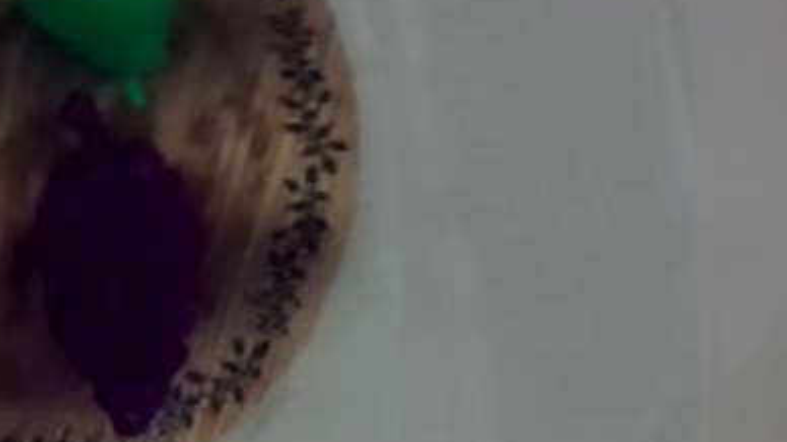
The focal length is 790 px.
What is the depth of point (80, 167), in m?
0.27
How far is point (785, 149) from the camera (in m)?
0.40
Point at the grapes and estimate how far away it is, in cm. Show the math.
Pixel: (124, 278)
Endpoints: (85, 380), (145, 146)
Size in pixels = √((145 - 85)² + (380 - 146)²) = 242 px
True size ≈ 8.9 cm
Distance = focal length · true size / size in pixels = 790 · 8.9 / 242 = 29.1 cm
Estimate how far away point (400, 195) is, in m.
0.36
